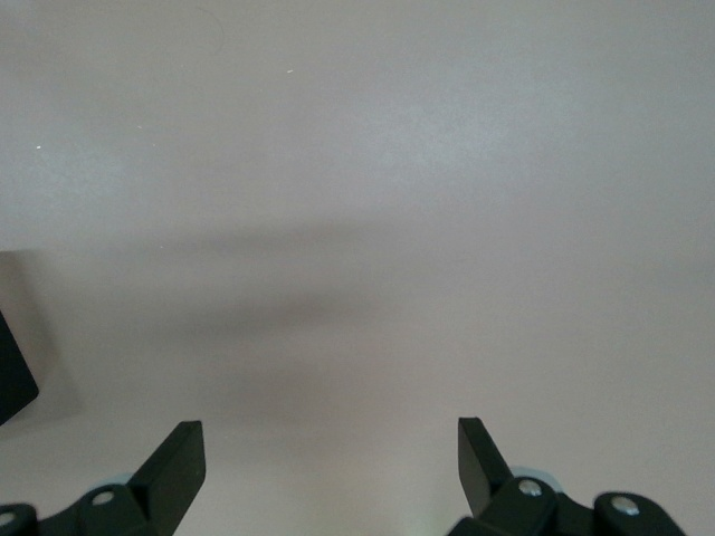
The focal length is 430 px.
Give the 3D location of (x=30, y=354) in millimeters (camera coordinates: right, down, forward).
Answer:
(-473, 122, 614)

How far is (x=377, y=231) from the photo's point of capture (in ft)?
1.846

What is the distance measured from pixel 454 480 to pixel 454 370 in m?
0.176

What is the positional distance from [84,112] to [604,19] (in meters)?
0.646

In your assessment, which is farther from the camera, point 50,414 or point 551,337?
point 50,414

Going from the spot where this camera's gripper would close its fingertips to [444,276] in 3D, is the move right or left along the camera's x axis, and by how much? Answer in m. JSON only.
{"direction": "right", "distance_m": 0.121}

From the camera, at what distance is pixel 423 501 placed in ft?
2.109

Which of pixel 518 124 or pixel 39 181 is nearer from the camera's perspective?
pixel 518 124

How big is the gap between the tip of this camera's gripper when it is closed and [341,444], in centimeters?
50.4

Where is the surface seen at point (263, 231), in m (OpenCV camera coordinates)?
(-0.128, -0.050, 0.569)

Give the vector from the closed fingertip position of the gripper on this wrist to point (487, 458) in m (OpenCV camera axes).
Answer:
(0.046, -0.007, -0.044)

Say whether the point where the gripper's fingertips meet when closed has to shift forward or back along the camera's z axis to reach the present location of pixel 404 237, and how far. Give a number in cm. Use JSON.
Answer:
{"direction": "forward", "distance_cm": 39.9}

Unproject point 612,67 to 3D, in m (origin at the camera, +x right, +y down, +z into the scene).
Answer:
(0.301, -0.241, 0.511)

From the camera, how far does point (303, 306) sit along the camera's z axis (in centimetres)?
58.8

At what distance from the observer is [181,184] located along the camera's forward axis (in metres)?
0.560

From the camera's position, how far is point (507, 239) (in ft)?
1.830

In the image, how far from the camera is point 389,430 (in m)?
0.621

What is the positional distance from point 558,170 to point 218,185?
432 mm

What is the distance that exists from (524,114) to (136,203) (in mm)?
508

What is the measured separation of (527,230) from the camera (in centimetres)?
55.4

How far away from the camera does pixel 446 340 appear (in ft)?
1.933

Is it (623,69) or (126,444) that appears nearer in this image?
(623,69)

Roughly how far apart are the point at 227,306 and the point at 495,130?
0.418 meters

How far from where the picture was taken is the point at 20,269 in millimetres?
589

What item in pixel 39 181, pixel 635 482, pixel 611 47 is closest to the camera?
pixel 611 47

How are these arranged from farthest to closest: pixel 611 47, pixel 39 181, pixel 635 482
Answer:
pixel 635 482 > pixel 39 181 > pixel 611 47

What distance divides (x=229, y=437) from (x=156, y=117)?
452mm
